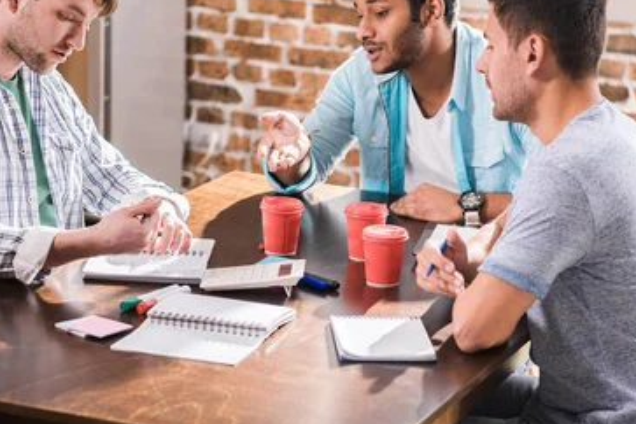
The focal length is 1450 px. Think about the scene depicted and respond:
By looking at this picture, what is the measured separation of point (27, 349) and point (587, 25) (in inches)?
40.8

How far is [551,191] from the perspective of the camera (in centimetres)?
218

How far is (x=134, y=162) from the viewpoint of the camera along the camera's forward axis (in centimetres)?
572

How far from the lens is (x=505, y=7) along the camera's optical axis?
7.92 feet

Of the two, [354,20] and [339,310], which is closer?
[339,310]

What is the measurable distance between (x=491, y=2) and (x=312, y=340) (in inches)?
25.9

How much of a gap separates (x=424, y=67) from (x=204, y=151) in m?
2.65

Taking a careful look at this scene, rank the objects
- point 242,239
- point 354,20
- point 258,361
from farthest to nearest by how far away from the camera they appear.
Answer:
point 354,20 > point 242,239 > point 258,361

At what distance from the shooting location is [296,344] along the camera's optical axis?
2.27 m

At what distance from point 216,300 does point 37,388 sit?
0.46 m

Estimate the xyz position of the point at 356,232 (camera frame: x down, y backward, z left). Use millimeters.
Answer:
(38, -2718, -72)

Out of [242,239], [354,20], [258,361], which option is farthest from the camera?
[354,20]

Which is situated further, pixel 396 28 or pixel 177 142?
pixel 177 142

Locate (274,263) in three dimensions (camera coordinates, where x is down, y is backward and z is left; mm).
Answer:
(93, -2603, 79)

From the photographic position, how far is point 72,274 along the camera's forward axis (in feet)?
8.41

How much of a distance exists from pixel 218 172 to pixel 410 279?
335cm

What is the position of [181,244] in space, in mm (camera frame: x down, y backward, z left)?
(58, -2587, 243)

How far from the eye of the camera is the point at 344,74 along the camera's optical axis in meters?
3.43

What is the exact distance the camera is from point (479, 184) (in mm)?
3285

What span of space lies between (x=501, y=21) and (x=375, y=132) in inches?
38.8

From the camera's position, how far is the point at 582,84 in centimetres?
241

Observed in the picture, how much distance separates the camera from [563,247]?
2169 mm

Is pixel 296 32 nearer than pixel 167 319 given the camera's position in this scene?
No
